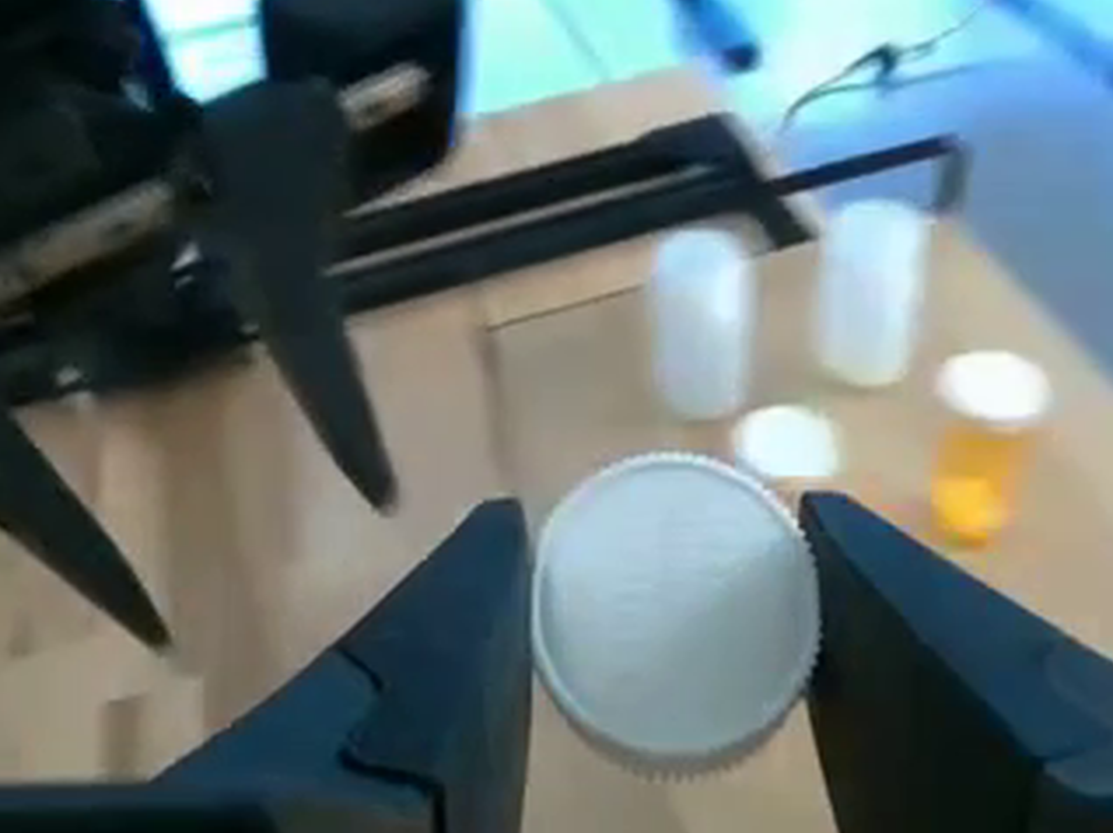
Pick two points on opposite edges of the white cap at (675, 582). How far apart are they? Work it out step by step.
True span ≈ 2.6 cm
Endpoints: (675, 456), (675, 771)
Span in the image = 771 − 456 = 315 px
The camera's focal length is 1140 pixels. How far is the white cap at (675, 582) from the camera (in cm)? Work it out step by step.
Depth = focal length × true span ÷ span in the image = 1140 × 2.6 ÷ 315 = 9.4 cm
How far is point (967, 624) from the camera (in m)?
0.077
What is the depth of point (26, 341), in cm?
21.3
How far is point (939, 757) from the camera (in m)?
0.071
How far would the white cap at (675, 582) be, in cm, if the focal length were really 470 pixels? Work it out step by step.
Depth = focal length × true span ÷ span in the image = 470 × 2.6 ÷ 315 = 3.9 cm
